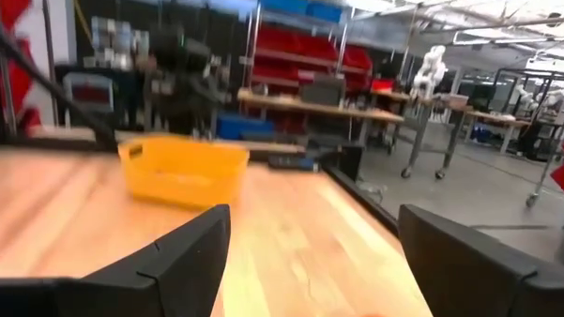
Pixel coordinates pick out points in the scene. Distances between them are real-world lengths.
how far is it pixel (x=320, y=68) to pixel (x=446, y=145)
Around 6.7 feet.
Looking at this photo, what's the depth of pixel (x=446, y=145)?
Somewhere near 13.4 feet.
Check which of pixel (x=498, y=22) and pixel (x=2, y=233) is farther from the camera.
Farther: pixel (x=498, y=22)
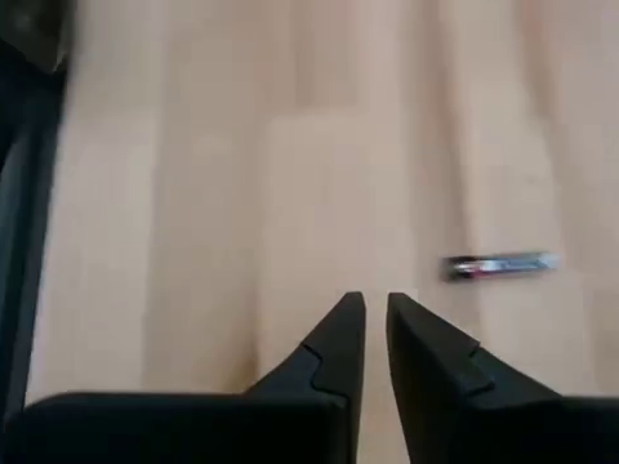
how far is it pixel (x=602, y=250) to pixel (x=50, y=288)
Around 0.8 feet.
Looking at this photo, what's the depth of pixel (x=517, y=315)?
Somewhere near 0.5 feet.
Check which of pixel (x=81, y=210) and pixel (x=303, y=356) is farther from the camera.
Farther: pixel (x=81, y=210)
